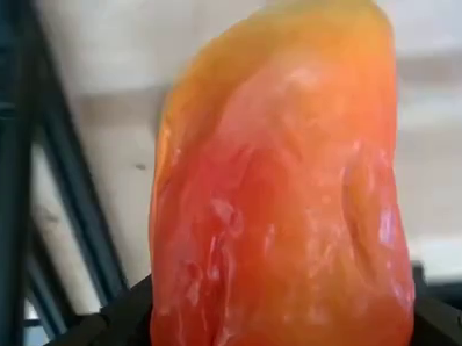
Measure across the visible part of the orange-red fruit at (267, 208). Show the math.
Actual size ≈ 4.9 cm
Endpoints: (151, 208), (398, 208)
Apparent size = 398 − 151 = 247 px
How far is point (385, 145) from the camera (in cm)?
7.3
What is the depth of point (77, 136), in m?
0.250
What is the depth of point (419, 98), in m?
0.244
